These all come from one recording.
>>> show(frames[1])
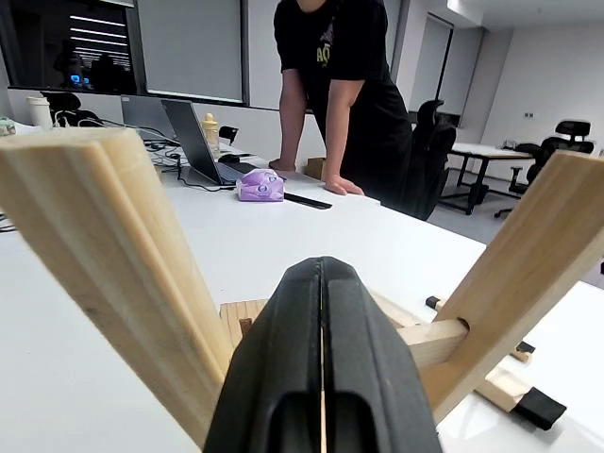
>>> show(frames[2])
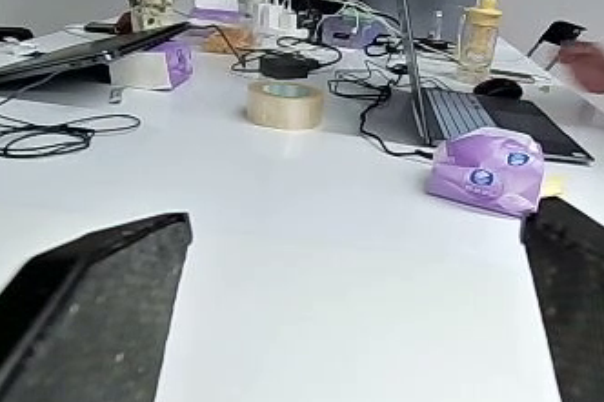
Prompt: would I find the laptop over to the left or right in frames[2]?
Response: Right

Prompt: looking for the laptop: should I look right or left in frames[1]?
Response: Left

